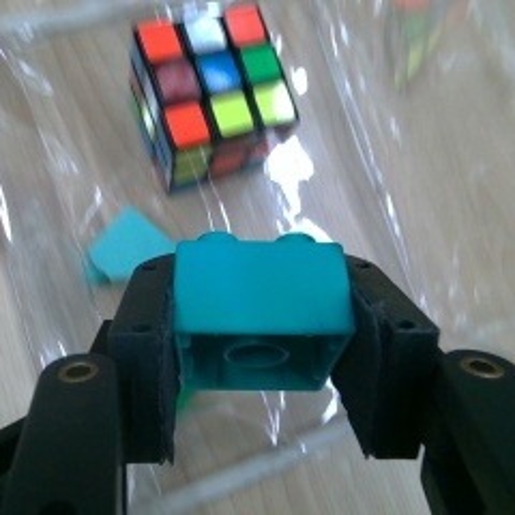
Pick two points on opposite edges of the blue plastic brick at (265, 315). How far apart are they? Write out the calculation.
Actual span ≈ 3.1 cm
Endpoints: (265, 243), (265, 389)
Apparent span = 389 - 243 = 146 px
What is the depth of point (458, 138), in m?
0.274
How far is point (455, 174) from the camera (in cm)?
26.9
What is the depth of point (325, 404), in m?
0.231
